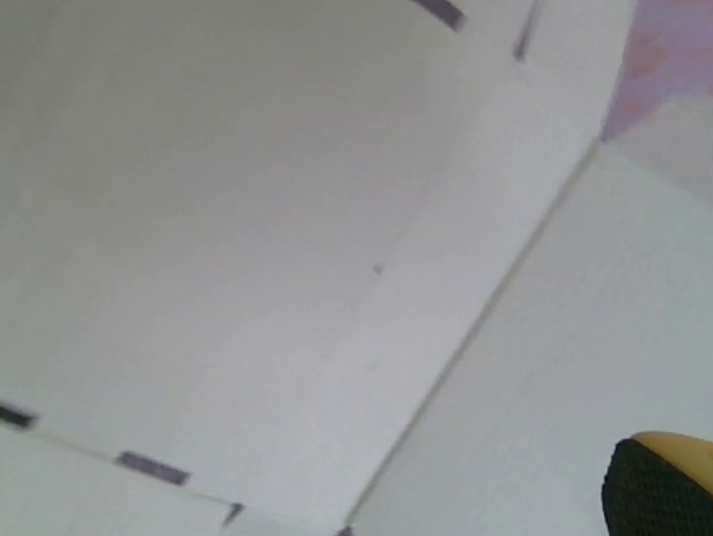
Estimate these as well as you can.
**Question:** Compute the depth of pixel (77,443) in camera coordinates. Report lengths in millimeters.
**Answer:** Around 179 mm

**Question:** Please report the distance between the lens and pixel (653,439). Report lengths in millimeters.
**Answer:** Around 93 mm

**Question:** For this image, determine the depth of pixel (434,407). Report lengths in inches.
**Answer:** Around 8.5 in

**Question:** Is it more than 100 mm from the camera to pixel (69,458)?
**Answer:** Yes

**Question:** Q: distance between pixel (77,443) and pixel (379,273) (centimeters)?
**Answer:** Around 9.7 cm

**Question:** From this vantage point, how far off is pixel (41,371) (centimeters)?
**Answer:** Around 17.0 cm

